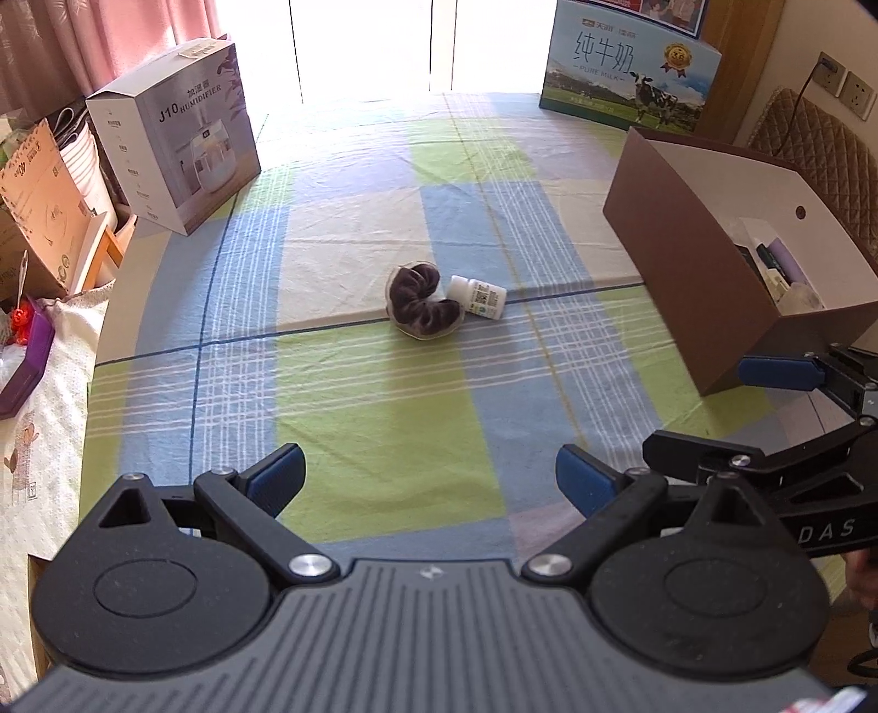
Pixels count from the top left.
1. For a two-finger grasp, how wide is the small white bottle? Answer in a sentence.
I'd put it at 1.0 in.
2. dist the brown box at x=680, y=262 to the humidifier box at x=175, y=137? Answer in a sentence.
It comes to 18.7 in.
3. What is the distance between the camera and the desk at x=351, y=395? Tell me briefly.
Maybe 11.4 in.
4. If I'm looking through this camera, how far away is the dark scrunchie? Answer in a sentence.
I'd say 11.7 in.
